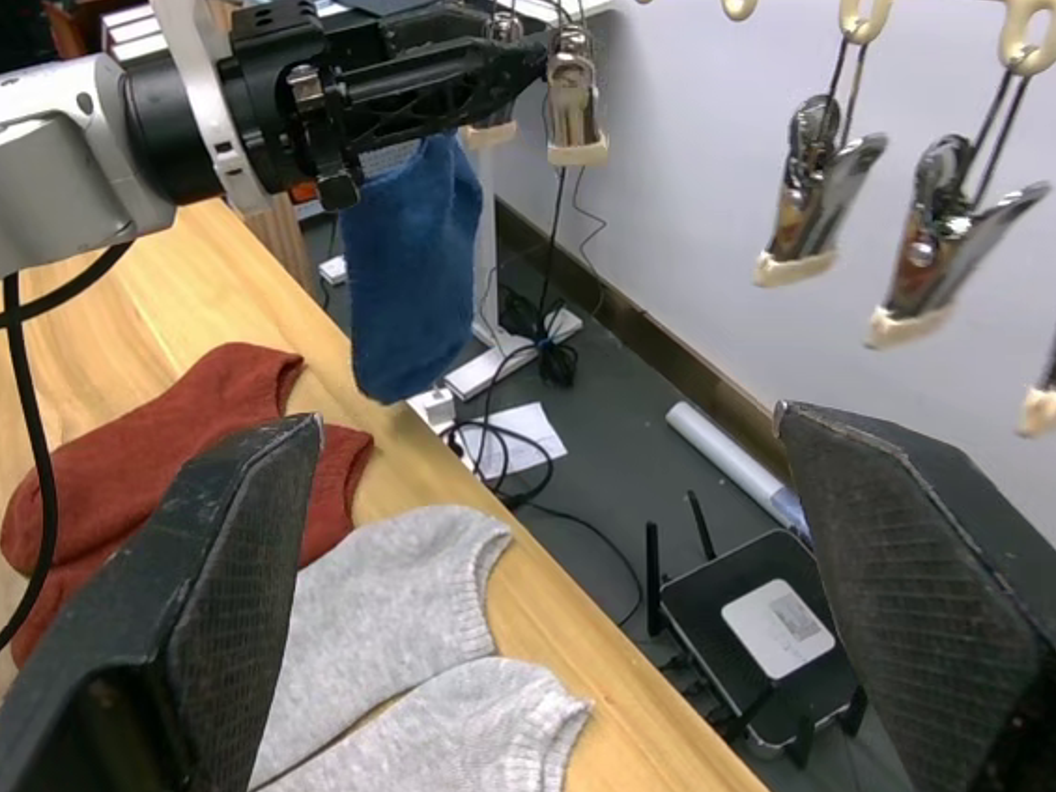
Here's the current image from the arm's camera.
A speaker who always confuses left and right asks for 'the left one' of the red sock at (116, 473) and the grey sock at (389, 608) in this picture. Which do they actually want, the grey sock at (389, 608) or the red sock at (116, 473)?
Answer: the grey sock
Suppose the red sock at (116, 473) gets packed so it sits right over the blue sock at (410, 225). In the photo, does the red sock at (116, 473) move left or right?
Answer: right
Suppose the gripper picks items starting from the bottom of the frame and working up. Which of the red sock at (116, 473) or the grey sock at (389, 608) does it pick second?
Answer: the red sock
